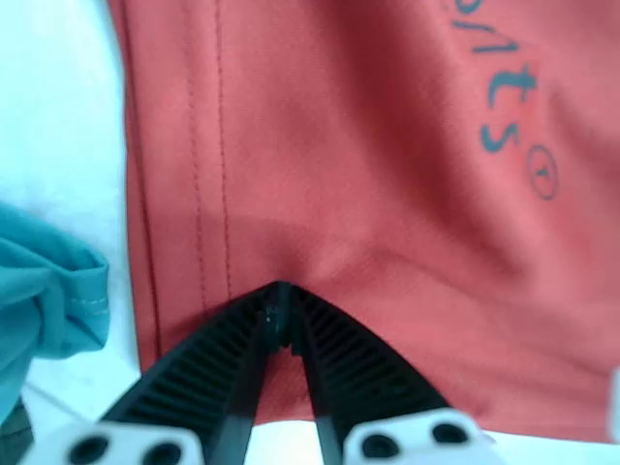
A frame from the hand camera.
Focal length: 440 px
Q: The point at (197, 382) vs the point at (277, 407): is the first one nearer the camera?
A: Yep.
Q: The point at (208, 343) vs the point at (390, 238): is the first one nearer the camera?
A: Yep.
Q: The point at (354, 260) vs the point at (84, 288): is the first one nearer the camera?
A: Nope.
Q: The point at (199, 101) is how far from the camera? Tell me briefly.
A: Its depth is about 11 cm.
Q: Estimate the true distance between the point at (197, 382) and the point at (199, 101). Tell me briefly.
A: Straight line: 6 cm.
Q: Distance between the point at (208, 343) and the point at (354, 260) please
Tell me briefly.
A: Looks like 5 cm.
